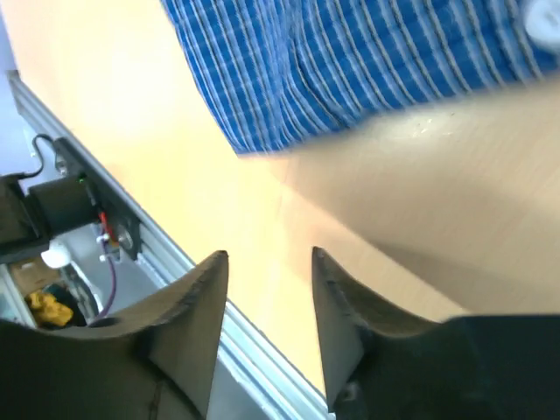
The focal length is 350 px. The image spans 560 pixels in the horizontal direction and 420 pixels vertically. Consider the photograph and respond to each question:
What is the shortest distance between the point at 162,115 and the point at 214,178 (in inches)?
2.49

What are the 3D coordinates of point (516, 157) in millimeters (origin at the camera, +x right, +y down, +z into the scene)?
(69, -14, 106)

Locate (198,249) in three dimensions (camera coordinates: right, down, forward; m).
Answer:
(-0.067, 0.034, 0.265)

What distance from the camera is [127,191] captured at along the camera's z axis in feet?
1.065

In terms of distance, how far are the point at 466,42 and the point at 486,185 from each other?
4.5 centimetres

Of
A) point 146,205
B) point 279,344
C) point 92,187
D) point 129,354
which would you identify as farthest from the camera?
point 92,187

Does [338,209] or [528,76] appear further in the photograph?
[338,209]

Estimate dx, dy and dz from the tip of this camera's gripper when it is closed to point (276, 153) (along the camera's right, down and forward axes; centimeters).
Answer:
(0.0, -4.4, 2.3)

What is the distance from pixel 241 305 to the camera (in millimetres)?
249

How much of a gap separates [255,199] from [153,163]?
0.374ft

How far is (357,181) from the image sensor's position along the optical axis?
0.481 ft

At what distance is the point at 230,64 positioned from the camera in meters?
0.162

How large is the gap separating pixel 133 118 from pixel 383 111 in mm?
212

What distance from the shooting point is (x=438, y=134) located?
0.119m

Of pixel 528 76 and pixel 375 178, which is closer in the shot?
pixel 528 76

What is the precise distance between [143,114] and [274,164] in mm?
133

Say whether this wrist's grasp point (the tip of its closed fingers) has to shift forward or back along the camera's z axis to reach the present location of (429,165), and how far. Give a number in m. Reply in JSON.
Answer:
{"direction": "back", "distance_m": 0.025}

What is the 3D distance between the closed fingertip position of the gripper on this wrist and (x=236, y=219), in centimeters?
7.1

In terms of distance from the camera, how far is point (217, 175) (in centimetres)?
21.3

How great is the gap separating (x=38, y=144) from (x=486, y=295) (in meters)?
0.540

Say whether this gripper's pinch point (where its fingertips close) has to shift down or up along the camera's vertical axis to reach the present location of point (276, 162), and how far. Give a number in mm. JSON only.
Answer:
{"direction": "up", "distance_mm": 40}

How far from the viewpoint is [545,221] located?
0.107 metres

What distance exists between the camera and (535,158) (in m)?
0.103

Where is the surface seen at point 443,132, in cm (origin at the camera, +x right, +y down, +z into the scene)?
(5.2, -2.4, 11.7)

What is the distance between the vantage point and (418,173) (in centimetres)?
12.8

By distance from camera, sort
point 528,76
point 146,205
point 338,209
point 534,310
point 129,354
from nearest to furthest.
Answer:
point 129,354, point 528,76, point 534,310, point 338,209, point 146,205

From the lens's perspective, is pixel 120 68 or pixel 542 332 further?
pixel 120 68
